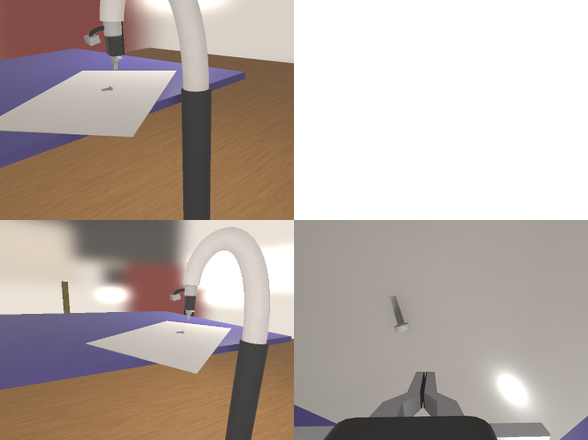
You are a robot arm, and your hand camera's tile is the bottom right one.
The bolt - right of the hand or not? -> no
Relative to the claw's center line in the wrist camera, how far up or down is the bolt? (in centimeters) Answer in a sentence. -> The bolt is 4.0 centimetres up.
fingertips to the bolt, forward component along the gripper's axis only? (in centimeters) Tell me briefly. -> 5.1 centimetres ahead.
